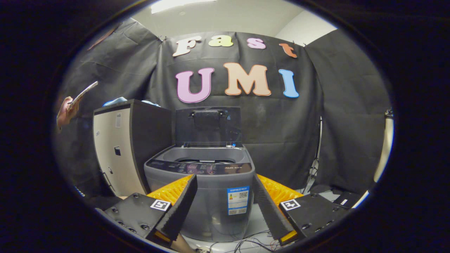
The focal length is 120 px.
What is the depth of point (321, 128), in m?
0.804
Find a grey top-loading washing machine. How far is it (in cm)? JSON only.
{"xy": [208, 153], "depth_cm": 56.0}
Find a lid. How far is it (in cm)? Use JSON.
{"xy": [208, 125], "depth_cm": 56.6}
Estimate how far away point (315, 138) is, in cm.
80.4
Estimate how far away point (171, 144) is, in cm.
57.7
